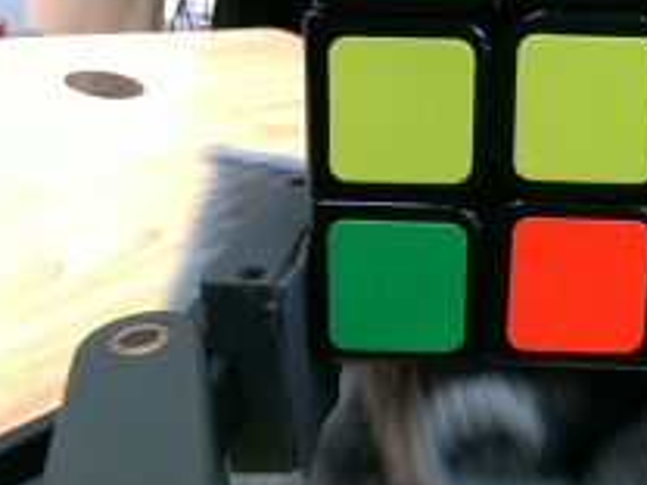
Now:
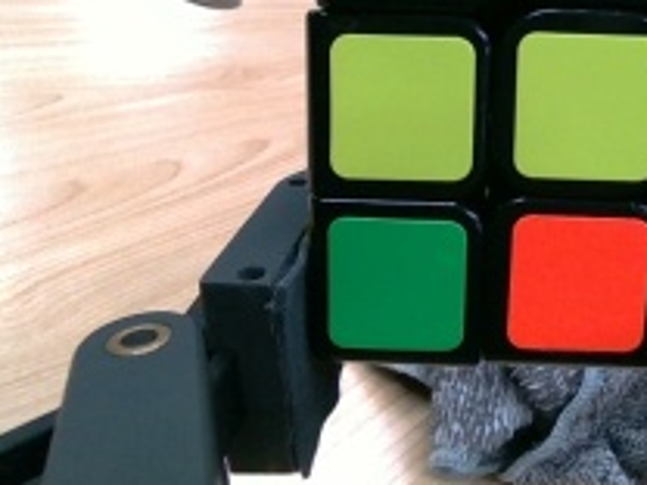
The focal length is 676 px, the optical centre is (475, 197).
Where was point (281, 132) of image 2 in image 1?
[175, 220]
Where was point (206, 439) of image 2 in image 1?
on the gripper
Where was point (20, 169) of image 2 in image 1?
out of view
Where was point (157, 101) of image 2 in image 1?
[44, 200]
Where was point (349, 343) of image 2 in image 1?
on the gripper
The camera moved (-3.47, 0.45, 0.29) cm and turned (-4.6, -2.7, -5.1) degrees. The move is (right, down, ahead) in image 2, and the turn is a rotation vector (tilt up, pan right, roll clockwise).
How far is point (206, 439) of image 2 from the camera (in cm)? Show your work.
Same point in image 1: it moves with the camera, so can't triangulate
Depth ≈ 5.6 cm
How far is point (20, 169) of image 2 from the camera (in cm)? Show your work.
Same point in image 1: out of view, so can't triangulate
Depth ≈ 25.5 cm
